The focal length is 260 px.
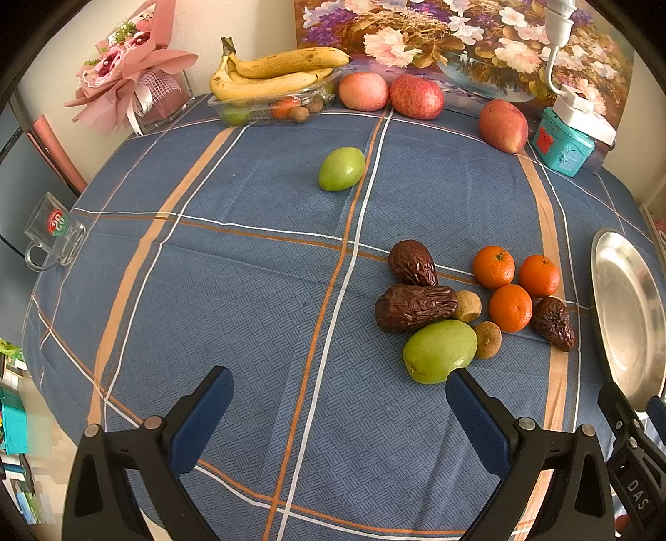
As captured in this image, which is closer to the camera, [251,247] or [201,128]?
[251,247]

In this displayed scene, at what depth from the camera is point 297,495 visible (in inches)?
5.15

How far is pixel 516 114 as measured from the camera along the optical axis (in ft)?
0.668

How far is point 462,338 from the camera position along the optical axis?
0.457ft

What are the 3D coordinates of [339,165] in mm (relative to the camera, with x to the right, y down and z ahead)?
(2, -111, 206)

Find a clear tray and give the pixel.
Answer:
(262, 110)

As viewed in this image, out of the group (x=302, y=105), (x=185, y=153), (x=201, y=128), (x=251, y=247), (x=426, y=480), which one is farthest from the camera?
(x=201, y=128)

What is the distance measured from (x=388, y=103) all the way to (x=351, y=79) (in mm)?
80

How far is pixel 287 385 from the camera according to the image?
0.163 m

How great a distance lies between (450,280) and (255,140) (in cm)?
28.3

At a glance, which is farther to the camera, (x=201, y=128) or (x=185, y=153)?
(x=201, y=128)

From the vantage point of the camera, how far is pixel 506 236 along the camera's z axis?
198 millimetres

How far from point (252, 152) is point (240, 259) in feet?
0.507

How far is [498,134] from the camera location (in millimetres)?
230

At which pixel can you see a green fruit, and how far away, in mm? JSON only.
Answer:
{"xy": [440, 351], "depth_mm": 137}

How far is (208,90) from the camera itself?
0.403 metres

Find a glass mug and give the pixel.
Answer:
(54, 235)

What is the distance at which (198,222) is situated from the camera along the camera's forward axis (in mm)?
226

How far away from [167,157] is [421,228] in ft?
1.253

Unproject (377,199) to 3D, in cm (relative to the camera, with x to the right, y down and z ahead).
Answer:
(3.7, -8.4, 22.0)
